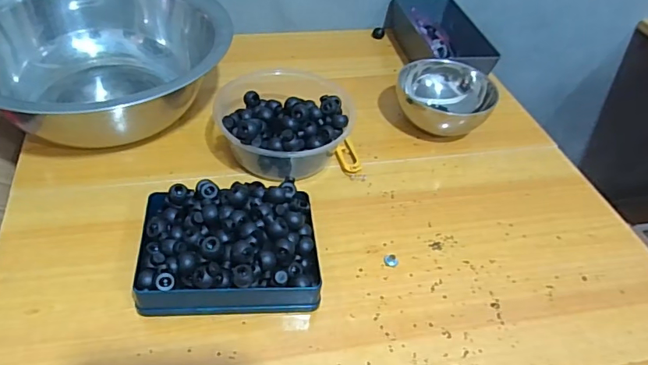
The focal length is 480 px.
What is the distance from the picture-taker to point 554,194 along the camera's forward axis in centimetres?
52.5

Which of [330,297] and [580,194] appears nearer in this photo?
[330,297]

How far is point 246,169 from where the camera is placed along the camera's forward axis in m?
0.492

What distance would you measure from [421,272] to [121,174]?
1.026ft

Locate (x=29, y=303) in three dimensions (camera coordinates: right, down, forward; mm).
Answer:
(-236, 97, 357)

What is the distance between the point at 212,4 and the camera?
54.0 centimetres

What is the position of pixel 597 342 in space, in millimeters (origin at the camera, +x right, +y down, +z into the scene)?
(219, 130, 405)

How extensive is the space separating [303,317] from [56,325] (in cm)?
19.4

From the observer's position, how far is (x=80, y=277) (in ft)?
1.255

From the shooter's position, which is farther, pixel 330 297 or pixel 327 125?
pixel 327 125

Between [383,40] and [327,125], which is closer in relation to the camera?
[327,125]

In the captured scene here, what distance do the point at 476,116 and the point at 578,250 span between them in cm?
17.4

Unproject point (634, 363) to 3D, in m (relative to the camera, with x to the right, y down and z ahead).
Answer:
(0.242, 0.143, 0.395)

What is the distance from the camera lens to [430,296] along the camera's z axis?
0.415 metres

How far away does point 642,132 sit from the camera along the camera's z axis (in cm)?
112.1

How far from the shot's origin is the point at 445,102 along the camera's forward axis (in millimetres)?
583

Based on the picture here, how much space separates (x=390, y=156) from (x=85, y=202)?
0.323 metres

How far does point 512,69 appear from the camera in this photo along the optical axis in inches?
34.25

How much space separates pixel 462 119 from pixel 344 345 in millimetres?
307

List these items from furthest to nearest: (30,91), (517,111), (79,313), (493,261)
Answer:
1. (517,111)
2. (30,91)
3. (493,261)
4. (79,313)

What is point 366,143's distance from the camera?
0.551 meters

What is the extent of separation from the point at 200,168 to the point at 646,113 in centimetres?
100.8

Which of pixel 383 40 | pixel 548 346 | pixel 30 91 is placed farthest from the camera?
pixel 383 40
